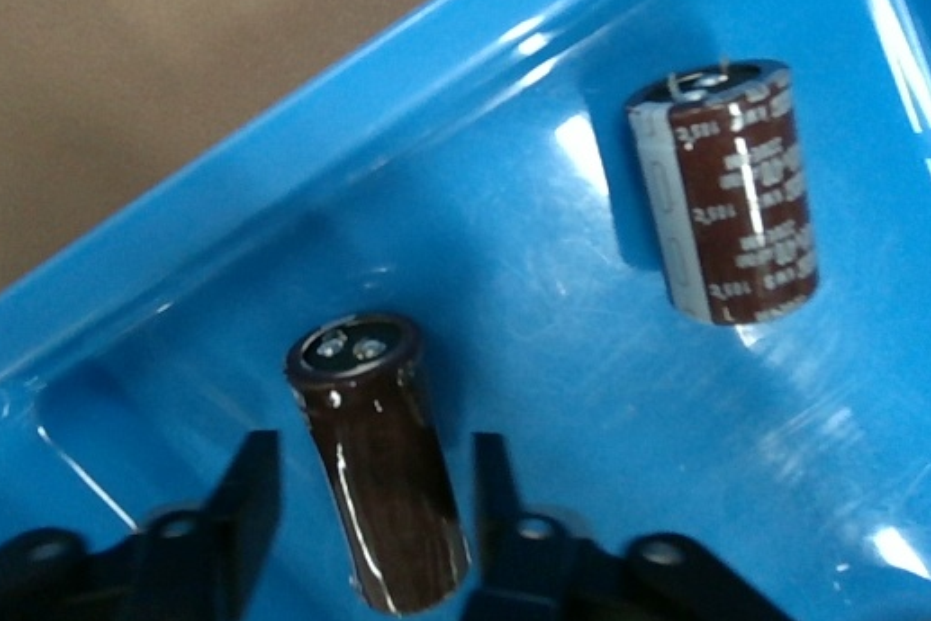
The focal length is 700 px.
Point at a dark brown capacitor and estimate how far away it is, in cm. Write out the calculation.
Pixel: (350, 371)
Edges: (340, 319), (436, 602)
Apparent size = sqrt((436 - 340)**2 + (602 - 319)**2) = 299 px
Real size ~ 6.4 cm
Distance = focal length * real size / apparent size = 700 * 6.4 / 299 = 15.0 cm
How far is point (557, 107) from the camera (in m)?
0.149
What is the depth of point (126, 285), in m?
0.125
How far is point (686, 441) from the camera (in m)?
0.178
